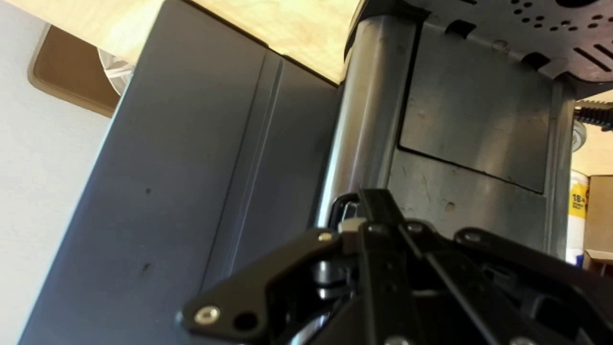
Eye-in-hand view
Query: Tell me if the spot at pixel (346, 20) is beyond 600 mm from the camera.
(A) No
(B) Yes
Result: (A)
Query: Give me the range from the camera to the spot at pixel (410, 189).
(A) 108 mm
(B) 183 mm
Result: (B)
Query: how much further back is the spot at pixel (7, 135) compared to the spot at pixel (270, 109)
(A) 1387 mm
(B) 2810 mm
(C) 685 mm
(D) 338 mm
Result: (C)
Query: Relative to the camera, is the spot at pixel (381, 139) nearer than the spot at pixel (253, 292)?
(A) Yes
(B) No
Result: (B)
